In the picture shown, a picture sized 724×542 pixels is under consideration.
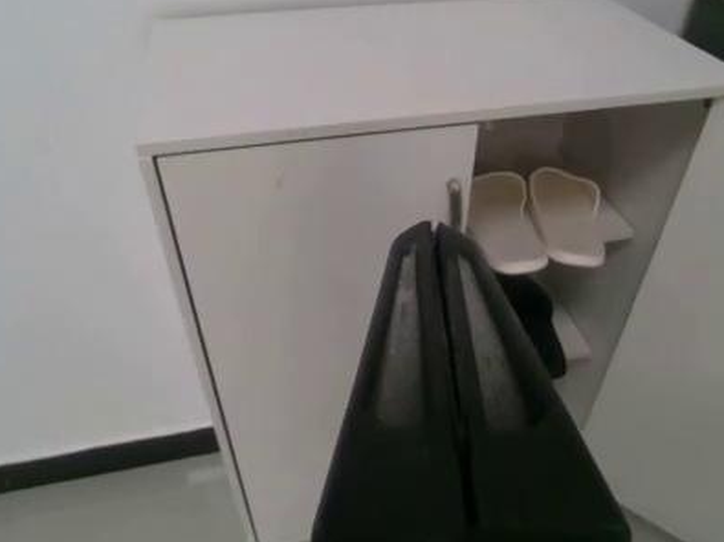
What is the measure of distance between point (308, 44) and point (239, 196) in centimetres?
18.4

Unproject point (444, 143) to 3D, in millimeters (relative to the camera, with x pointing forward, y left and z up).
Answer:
(454, -63, 97)

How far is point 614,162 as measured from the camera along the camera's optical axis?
68.4 cm

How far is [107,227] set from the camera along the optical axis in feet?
2.447

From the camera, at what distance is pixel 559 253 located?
0.611 meters

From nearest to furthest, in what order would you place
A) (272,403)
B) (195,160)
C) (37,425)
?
(195,160) → (272,403) → (37,425)

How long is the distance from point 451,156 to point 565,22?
24.9cm

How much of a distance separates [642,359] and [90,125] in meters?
0.677

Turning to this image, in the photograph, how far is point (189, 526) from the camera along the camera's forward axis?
0.977 meters

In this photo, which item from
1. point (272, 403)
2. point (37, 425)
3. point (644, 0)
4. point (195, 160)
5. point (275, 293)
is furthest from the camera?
point (37, 425)

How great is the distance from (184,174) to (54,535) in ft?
2.704

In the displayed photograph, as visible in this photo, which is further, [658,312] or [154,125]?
[658,312]

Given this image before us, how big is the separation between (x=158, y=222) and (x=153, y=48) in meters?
0.201

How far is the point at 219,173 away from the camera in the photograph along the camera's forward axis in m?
0.418

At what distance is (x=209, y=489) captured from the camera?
1019mm

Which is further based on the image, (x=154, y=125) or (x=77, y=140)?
(x=77, y=140)

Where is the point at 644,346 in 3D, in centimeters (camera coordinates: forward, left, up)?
(67.9, -32.6, -8.8)

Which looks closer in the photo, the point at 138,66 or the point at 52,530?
the point at 138,66

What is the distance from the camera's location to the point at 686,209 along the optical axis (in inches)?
22.23

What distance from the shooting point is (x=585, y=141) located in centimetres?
74.4

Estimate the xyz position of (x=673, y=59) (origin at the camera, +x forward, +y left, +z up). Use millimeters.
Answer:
(517, -276, 187)

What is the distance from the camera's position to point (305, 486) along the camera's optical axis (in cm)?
71.2

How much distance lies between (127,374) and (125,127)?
413mm
